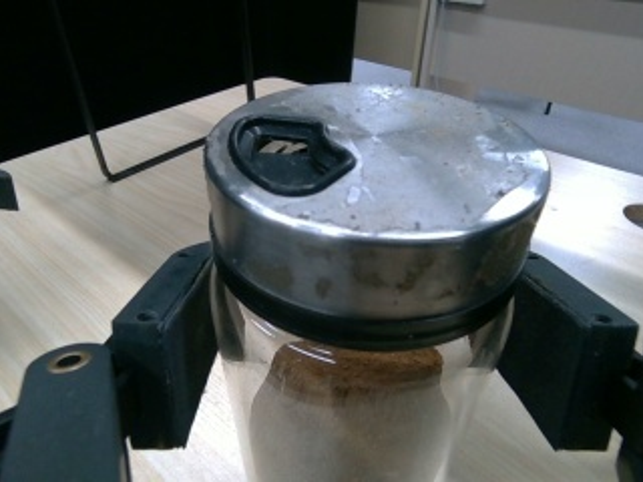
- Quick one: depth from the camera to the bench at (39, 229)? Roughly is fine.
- 14 in
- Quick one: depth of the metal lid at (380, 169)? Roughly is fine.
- 2 in
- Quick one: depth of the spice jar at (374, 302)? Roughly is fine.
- 2 in
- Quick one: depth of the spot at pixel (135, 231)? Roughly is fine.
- 14 in
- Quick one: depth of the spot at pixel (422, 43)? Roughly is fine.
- 66 in
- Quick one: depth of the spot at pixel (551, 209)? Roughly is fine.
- 16 in
